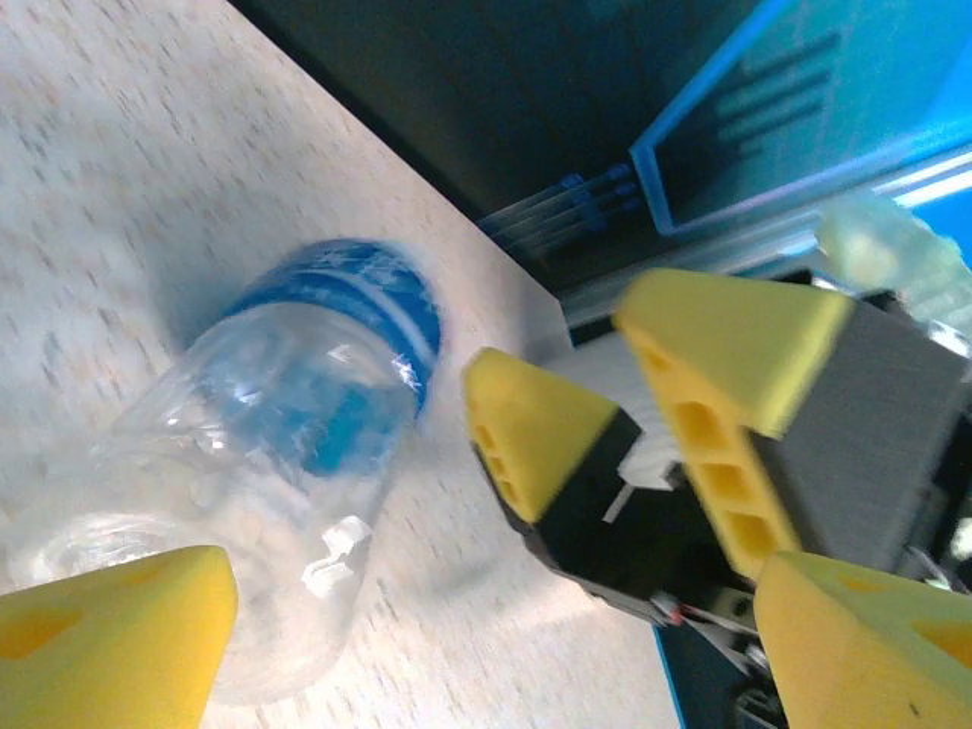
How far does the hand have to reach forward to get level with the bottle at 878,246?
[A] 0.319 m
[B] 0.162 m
A
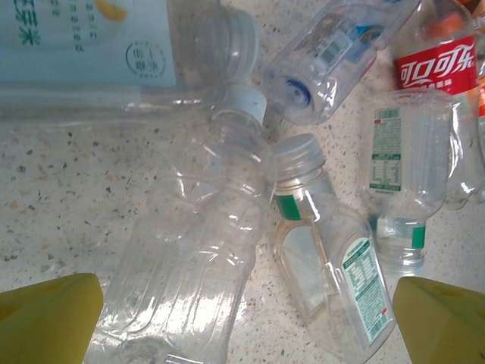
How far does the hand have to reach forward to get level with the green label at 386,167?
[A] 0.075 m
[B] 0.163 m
B
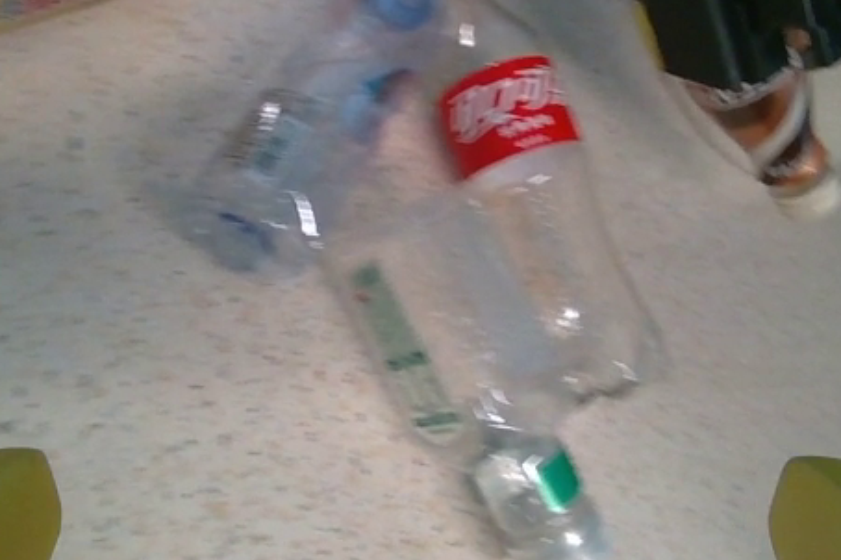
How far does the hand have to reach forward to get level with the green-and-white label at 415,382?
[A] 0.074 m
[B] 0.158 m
B
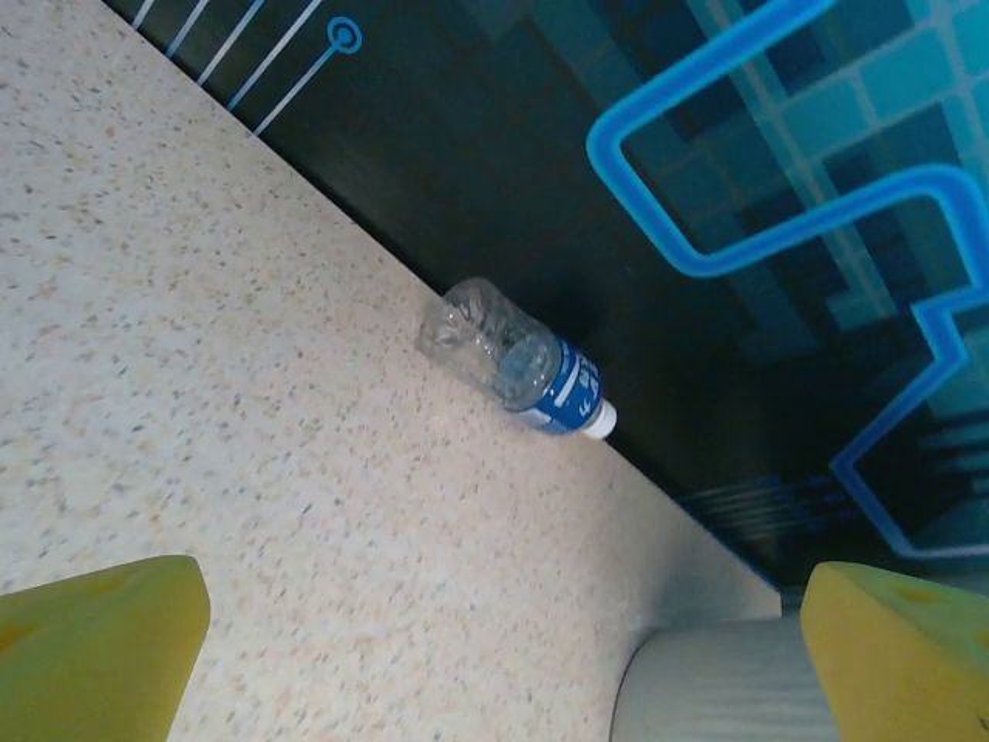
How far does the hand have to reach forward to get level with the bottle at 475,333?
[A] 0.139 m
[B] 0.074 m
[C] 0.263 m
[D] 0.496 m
C
